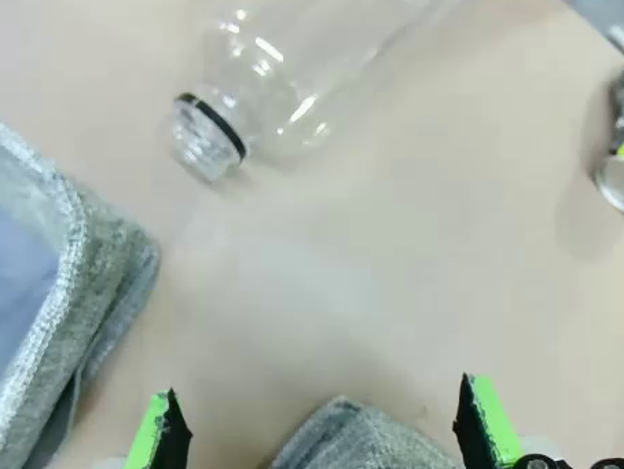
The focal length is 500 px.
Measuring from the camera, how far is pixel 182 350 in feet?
0.783

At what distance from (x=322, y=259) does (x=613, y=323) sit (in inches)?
7.57

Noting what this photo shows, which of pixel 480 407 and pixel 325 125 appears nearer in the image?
pixel 480 407

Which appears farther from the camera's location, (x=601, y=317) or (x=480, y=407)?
(x=601, y=317)

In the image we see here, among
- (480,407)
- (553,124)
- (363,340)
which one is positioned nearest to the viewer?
(480,407)

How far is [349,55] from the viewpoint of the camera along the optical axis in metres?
0.283

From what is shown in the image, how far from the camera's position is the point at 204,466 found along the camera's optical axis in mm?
228

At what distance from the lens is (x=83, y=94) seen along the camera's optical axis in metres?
0.256

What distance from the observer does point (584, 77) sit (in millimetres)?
310

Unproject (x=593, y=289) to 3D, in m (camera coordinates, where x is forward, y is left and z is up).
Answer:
(0.278, -0.175, -0.031)

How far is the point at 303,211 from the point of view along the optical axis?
0.261 metres

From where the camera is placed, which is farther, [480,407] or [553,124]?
[553,124]

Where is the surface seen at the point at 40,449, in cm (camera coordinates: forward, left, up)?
(19.9, 13.0, -10.0)

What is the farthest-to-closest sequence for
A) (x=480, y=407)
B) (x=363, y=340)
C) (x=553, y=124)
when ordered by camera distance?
1. (x=553, y=124)
2. (x=363, y=340)
3. (x=480, y=407)

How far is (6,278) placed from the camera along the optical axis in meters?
0.225

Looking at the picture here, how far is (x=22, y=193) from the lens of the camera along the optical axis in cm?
20.4

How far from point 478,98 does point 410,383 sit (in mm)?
174

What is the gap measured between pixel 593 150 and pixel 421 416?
0.207 meters

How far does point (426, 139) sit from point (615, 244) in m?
0.144

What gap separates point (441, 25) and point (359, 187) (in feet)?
0.419

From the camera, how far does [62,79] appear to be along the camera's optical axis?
0.256m

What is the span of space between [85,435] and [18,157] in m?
0.149

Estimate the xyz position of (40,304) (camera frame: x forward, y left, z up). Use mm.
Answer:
(226, 137, -33)
